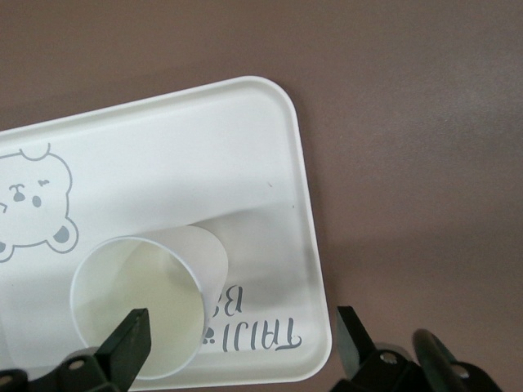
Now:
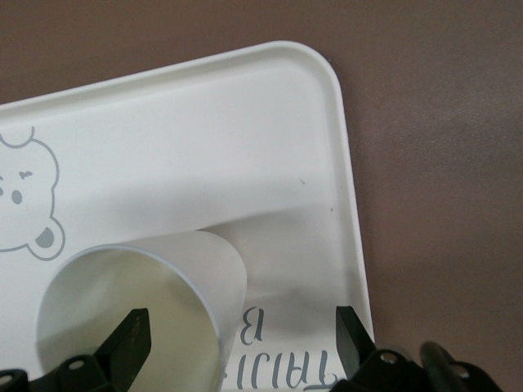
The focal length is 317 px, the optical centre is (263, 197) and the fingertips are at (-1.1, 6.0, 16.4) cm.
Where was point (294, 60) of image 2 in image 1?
[260, 89]
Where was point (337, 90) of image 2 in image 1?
[293, 114]
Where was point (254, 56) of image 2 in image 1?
[228, 87]
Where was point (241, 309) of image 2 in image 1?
[224, 287]
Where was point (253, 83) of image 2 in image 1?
[228, 108]
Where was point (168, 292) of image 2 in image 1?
[165, 275]
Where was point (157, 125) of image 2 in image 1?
[152, 141]
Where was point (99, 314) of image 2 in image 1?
[113, 289]
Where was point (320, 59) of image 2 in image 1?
[279, 89]
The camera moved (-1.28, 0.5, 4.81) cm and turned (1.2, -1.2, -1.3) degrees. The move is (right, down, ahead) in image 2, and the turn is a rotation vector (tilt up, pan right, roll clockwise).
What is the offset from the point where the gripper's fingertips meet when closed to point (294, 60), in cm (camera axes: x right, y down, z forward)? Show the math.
Same point in image 1: (260, 89)
Lens distortion: small
With the camera's turn undone = (260, 89) rotated by (-1.2, 1.2, 1.3) degrees = (269, 96)
Parallax in y = 96 - 60 = 36 px
Pixels from centre = 96 - 197 = -101 px
Depth = (focal length * move down - pixels from centre * move ahead) / parallax = (317 * 0.5 - (-101) * 4.81) / 36 = (158.5 - (-485.81)) / 36 = 644.31 / 36 = 17.9 cm
Right of the camera = (x - centre x) * depth / focal length = (294 - 263) * 17.9 / 317 = 1.8 cm
Down from the camera = (y - centre y) * depth / focal length = (60 - 197) * 17.9 / 317 = -7.7 cm
Offset = (right, down, depth) - fingertips = (1.8, -7.7, 17.9) - (-1.1, 6.0, 16.4) = (2.9, -13.7, 1.5) cm
Is that point where the fingertips would close? no
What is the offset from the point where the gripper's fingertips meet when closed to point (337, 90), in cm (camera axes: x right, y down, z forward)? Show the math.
Same point in image 1: (293, 114)
Lens distortion: small
With the camera's turn undone = (293, 114) rotated by (-1.2, 1.2, 1.3) degrees = (301, 122)
Parallax in x = 301 - 337 = -36 px
Pixels from centre = 301 - 263 = 38 px
Depth = (focal length * move right - pixels from centre * move ahead) / parallax = (317 * (-1.28) - 38 * 4.81) / (-36) = (-405.76 - 182.78) / (-36) = -588.54 / (-36) = 16.3 cm
Right of the camera = (x - centre x) * depth / focal length = (337 - 263) * 16.3 / 317 = 3.8 cm
Down from the camera = (y - centre y) * depth / focal length = (90 - 197) * 16.3 / 317 = -5.5 cm
Offset = (right, down, depth) - fingertips = (3.8, -5.5, 16.3) - (-1.1, 6.0, 16.4) = (4.9, -11.5, -0.1) cm
Is that point where the fingertips would close? no
